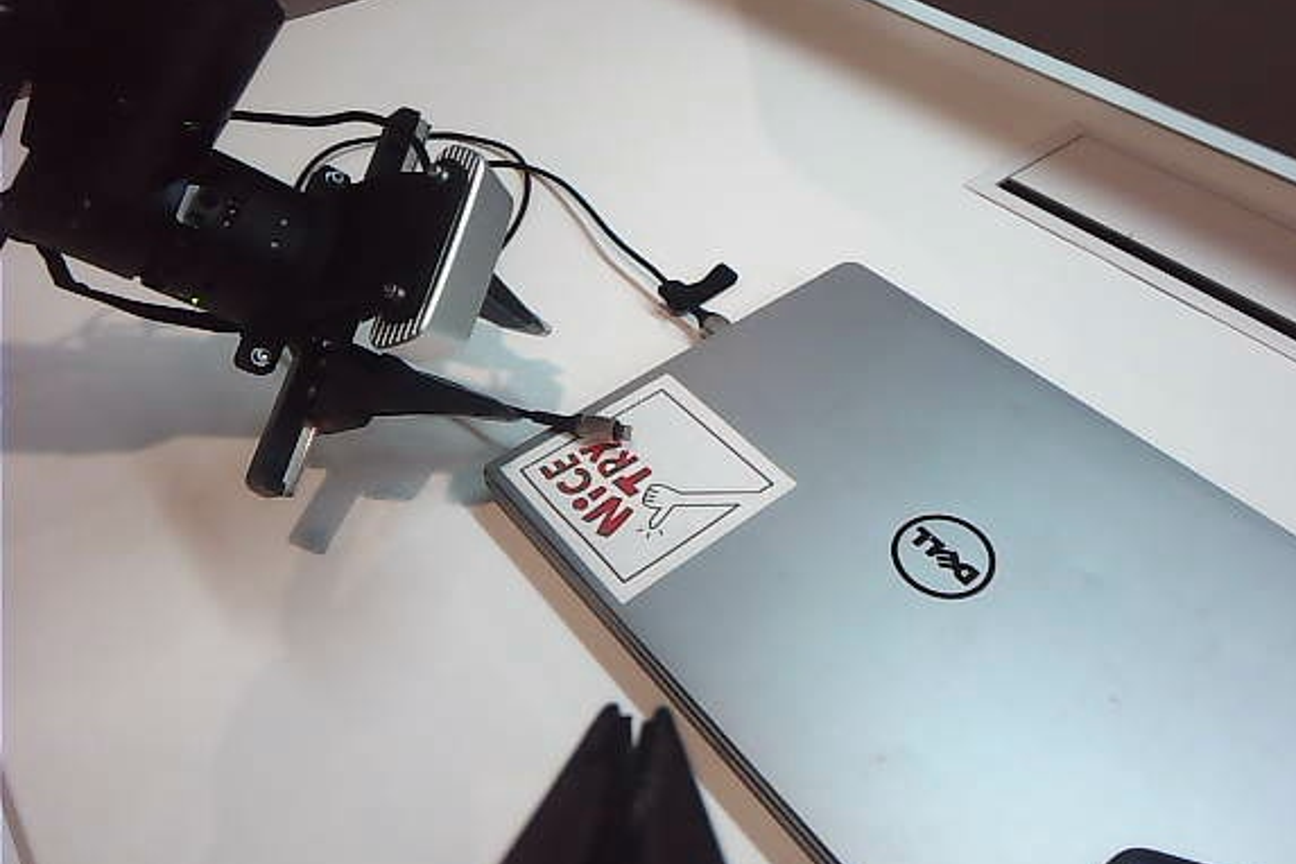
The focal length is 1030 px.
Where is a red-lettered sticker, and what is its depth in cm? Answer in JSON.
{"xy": [641, 503], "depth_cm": 42.3}
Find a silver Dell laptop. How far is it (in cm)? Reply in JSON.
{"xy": [987, 643], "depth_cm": 37.6}
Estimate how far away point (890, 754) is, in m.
0.345
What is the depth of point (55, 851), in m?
0.337
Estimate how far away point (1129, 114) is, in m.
0.704
